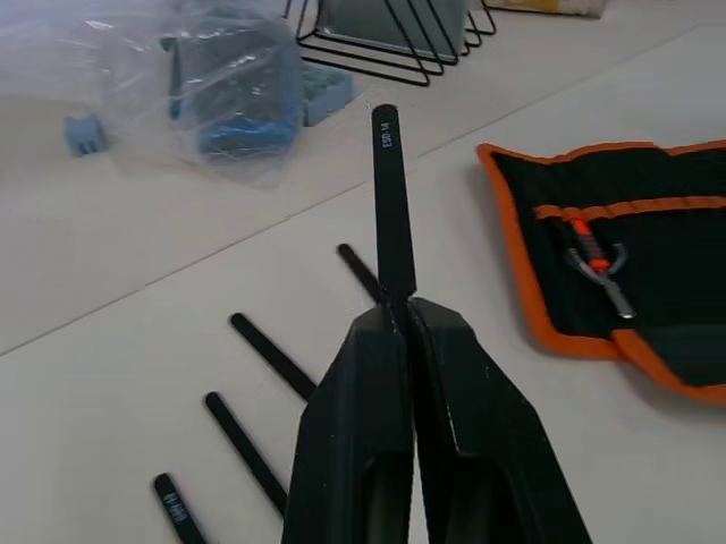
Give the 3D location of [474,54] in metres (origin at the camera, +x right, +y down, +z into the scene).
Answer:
(0.127, -0.245, 0.505)

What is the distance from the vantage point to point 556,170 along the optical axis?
311mm

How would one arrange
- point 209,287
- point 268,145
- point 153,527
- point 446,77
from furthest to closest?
1. point 446,77
2. point 268,145
3. point 209,287
4. point 153,527

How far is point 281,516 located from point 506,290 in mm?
156

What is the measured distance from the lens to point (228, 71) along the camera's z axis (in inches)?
14.33

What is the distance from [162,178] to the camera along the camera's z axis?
35.7cm

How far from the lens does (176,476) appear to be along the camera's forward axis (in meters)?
0.185

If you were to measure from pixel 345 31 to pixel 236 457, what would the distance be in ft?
1.547

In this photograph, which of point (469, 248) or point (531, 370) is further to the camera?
point (469, 248)

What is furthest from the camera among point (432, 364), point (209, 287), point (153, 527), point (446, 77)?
point (446, 77)

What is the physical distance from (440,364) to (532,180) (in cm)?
25.9

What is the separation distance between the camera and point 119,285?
0.899 feet

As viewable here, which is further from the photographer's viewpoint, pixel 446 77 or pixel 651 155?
pixel 446 77

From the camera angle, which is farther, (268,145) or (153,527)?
(268,145)

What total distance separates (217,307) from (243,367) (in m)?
0.047

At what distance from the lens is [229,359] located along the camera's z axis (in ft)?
0.745

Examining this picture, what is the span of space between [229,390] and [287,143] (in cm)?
20.5

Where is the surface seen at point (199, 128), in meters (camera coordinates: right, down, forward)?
(-0.129, -0.112, 0.351)

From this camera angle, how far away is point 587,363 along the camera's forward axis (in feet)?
0.681

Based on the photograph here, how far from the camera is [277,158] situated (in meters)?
0.360

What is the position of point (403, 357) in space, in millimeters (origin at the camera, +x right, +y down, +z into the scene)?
(6, 14, 72)

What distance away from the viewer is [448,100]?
0.427m

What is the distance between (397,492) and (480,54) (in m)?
0.537
